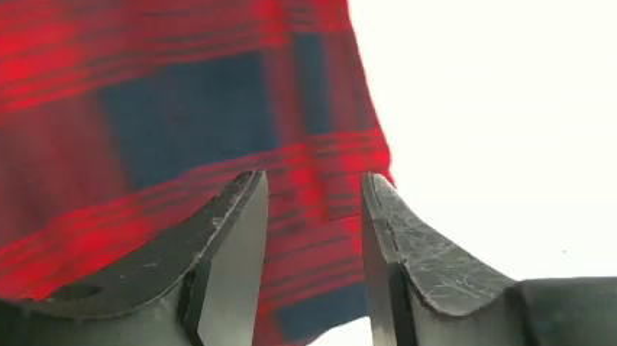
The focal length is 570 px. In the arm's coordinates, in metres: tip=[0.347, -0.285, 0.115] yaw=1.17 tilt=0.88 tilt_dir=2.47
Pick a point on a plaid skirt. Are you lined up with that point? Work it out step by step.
Plaid skirt: pixel (84, 42)
Where the gripper would land if it went straight down: (249, 149)
Offset right in the picture ≈ -0.061 m
Offset up in the picture ≈ 0.041 m
Picture right, in the arm's axes = (cos(yaw), sin(yaw)) = (cos(1.17), sin(1.17)) = (0.390, 0.921)
Picture up, in the arm's axes = (-sin(yaw), cos(yaw)) = (-0.921, 0.390)
Move = offset right · picture right + offset up · picture up = -0.061 · (0.390, 0.921) + 0.041 · (-0.921, 0.390) = (-0.062, -0.040) m
New position = tip + move = (0.347, -0.285) + (-0.062, -0.040) = (0.285, -0.325) m
Distance to move = √((-0.062)² + (-0.040)²) = 0.074 m
Lined up (within 0.02 m)? 0.074 ≥ 0.02, so no
